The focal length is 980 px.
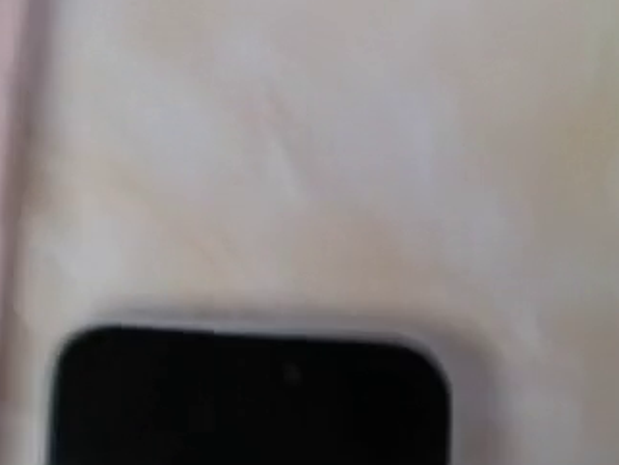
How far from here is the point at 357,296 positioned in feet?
0.58

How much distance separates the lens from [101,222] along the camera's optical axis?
17.8 centimetres

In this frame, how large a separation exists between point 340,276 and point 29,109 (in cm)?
6.5

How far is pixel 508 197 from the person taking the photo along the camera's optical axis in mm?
182

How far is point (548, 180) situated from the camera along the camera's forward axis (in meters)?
0.18

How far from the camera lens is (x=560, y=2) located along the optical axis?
0.610 feet

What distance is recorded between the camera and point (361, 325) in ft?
0.58

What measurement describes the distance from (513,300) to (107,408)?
0.250 ft

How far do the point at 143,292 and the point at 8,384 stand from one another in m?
0.03

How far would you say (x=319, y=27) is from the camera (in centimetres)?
18.3

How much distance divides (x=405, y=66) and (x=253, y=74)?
2.9cm

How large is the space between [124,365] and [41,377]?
0.63 inches

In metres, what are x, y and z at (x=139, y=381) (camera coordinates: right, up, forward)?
(-0.030, -0.026, 0.172)

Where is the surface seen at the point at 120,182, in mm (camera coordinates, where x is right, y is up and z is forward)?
(-34, 9, 178)

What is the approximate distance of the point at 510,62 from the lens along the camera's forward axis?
184 millimetres

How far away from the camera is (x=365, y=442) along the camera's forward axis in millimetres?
171

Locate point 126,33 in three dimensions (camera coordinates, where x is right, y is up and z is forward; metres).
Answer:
(-0.034, 0.037, 0.181)
